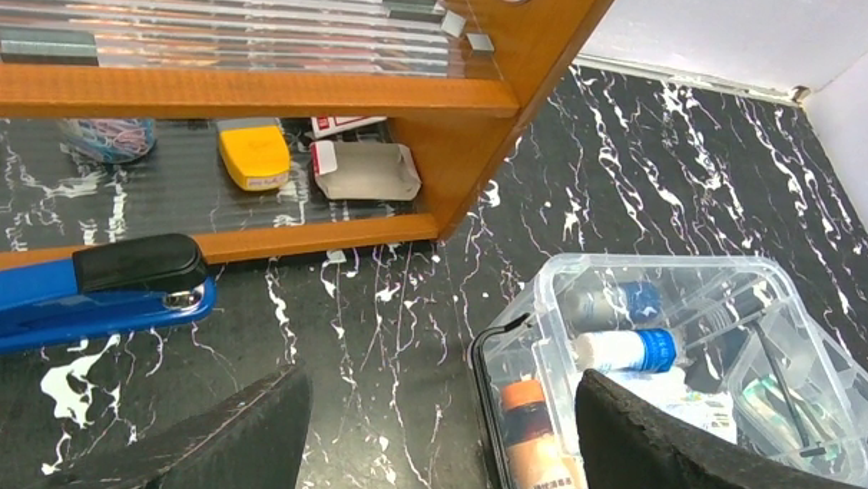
In the photo, does the medicine kit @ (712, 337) lie right or left of the blue stapler? right
Relative to where the blue stapler is, is the medicine kit closer to the lens or farther from it? farther
